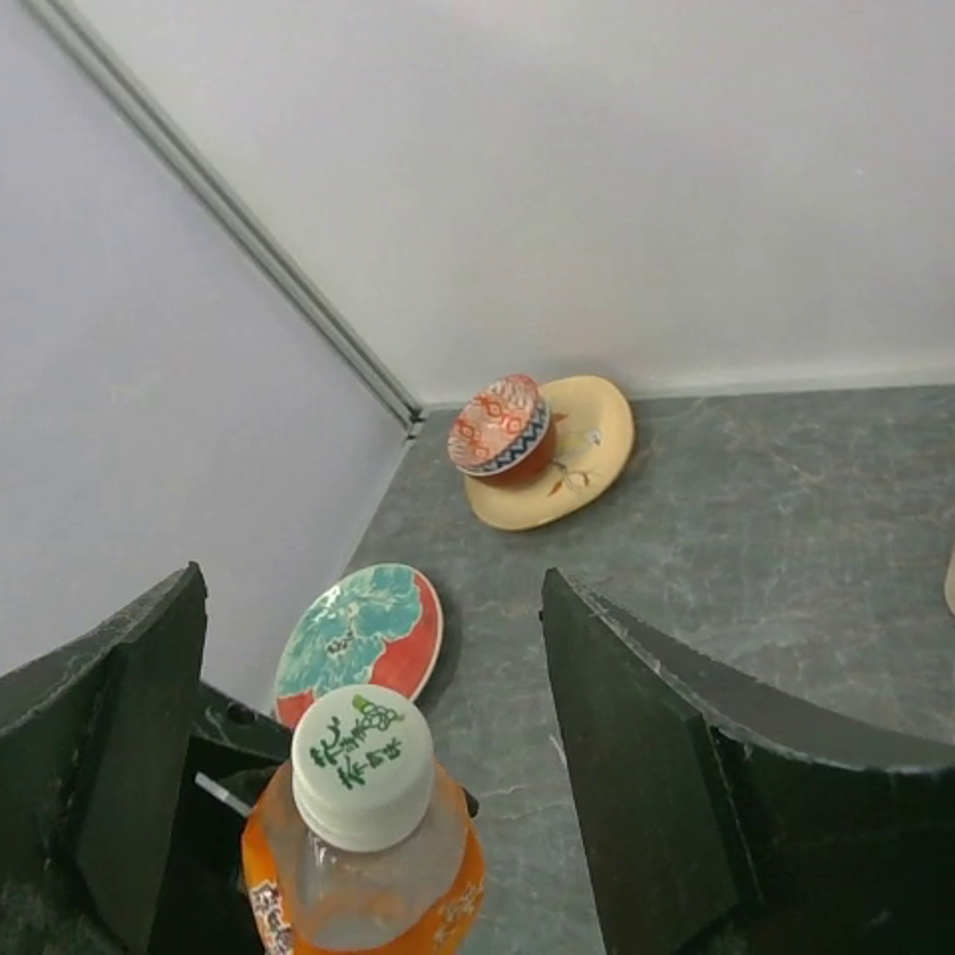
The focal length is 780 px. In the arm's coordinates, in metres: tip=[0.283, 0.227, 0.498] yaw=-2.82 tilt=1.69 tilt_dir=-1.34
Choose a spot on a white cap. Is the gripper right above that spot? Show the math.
White cap: at (363, 766)
Where the gripper would land: below the image
Offset right in the image ≈ -0.019 m
Offset up in the image ≈ -0.021 m, ignoring height (the point only appears above the landing spot because of the viewpoint)
Image right, in the arm's axes = (cos(yaw), sin(yaw)) = (cos(-2.82), sin(-2.82)) = (-0.949, -0.316)
Image up, in the arm's axes = (-sin(yaw), cos(yaw)) = (0.316, -0.949)
Move = offset right * image right + offset up * image up = -0.019 * (-0.949, -0.316) + (-0.021) * (0.316, -0.949) = (0.011, 0.026) m
New position = tip + move = (0.283, 0.227) + (0.011, 0.026) = (0.294, 0.253) m
Distance to move = sqrt(0.011^2 + 0.026^2) = 0.028 m
Lined up (within 0.02 m)? 0.028 >= 0.02, so no
